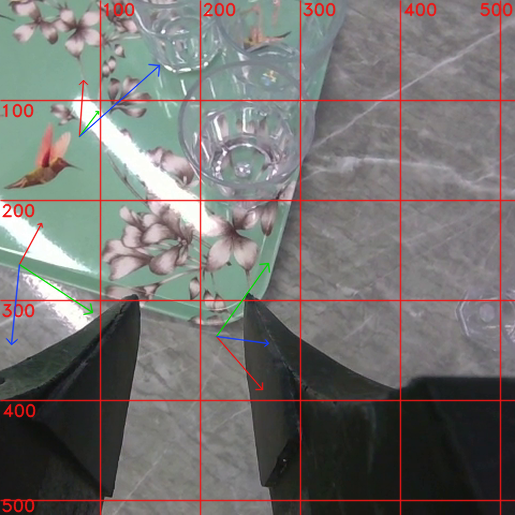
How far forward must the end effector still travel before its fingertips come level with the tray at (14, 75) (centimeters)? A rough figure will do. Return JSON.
{"estimate_cm": 28}

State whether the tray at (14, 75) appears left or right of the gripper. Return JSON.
{"estimate": "left"}

